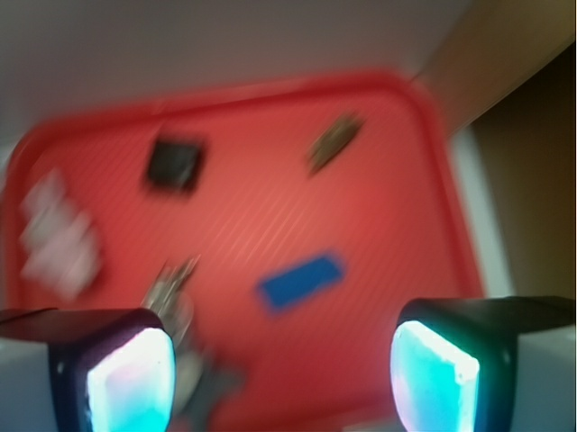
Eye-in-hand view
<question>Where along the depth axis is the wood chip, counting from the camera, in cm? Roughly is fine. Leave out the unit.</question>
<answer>27</answer>
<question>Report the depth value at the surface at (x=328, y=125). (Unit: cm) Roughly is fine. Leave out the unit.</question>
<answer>28</answer>
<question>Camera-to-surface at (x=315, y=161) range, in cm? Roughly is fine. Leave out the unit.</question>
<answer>27</answer>
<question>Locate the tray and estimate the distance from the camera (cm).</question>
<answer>(x=379, y=226), 27 cm</answer>
